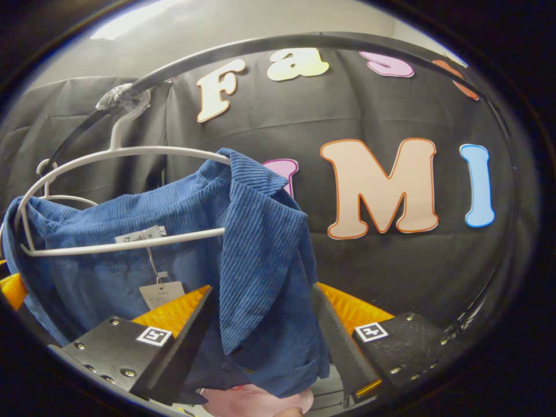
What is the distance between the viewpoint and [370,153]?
17.46 inches

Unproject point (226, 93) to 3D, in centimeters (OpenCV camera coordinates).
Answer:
(-19.7, -54.4, 60.6)

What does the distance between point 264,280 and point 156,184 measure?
32.10 inches

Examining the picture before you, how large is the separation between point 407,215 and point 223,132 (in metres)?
0.691

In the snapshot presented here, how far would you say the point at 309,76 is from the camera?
497 millimetres

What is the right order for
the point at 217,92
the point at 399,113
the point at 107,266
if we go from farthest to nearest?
the point at 217,92 → the point at 399,113 → the point at 107,266

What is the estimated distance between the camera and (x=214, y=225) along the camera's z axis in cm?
17.7

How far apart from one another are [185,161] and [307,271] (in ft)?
2.420

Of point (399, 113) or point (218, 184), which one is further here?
point (399, 113)

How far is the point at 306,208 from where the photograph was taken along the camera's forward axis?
53.8cm

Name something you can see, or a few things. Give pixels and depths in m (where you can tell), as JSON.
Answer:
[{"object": "hanger", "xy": [116, 150]}, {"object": "shirt", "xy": [259, 243], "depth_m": 0.161}, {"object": "paper tag", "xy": [161, 293], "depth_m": 0.151}]

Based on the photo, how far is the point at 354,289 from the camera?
0.502 meters

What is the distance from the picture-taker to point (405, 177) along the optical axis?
0.416 m

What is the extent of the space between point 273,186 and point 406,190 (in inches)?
17.12

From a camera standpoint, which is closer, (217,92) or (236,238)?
(236,238)

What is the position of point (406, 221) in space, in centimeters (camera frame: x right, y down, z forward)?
(36.6, 3.8, 42.9)

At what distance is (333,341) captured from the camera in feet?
0.253

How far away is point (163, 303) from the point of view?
0.492ft
